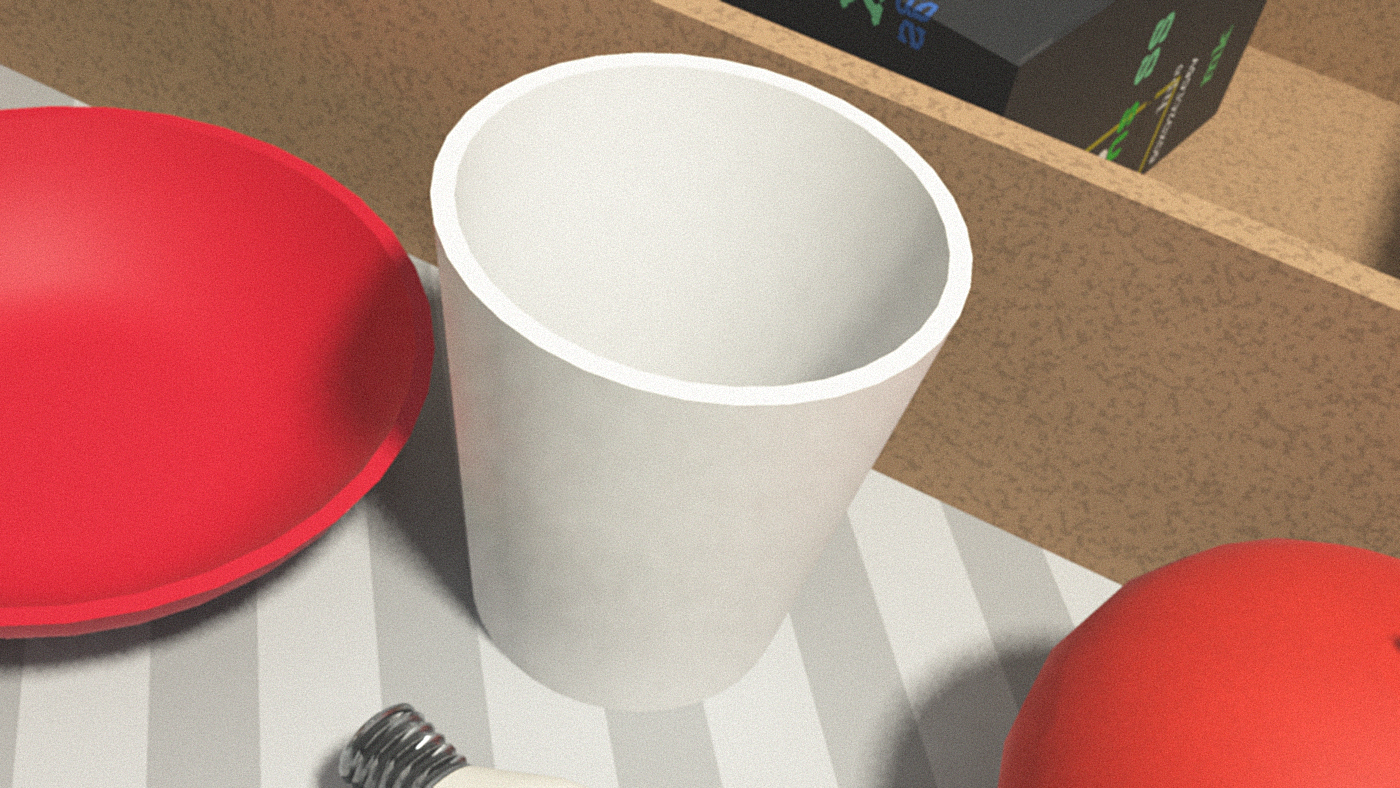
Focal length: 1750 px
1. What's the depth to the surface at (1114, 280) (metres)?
Depth: 0.272 meters.
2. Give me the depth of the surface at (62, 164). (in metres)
Around 0.309 meters.
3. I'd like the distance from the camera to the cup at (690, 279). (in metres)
The depth is 0.281 meters.
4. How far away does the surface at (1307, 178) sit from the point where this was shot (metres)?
Close to 0.405 meters.
